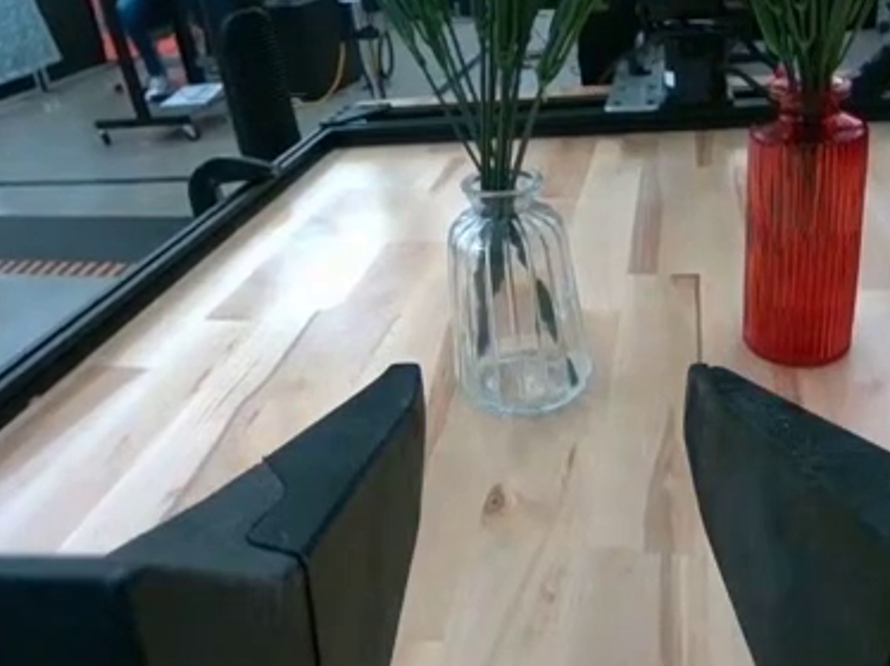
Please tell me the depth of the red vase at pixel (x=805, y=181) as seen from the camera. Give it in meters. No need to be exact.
Depth: 0.34 m.
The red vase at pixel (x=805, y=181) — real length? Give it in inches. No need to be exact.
Roughly 5 in at its longest.
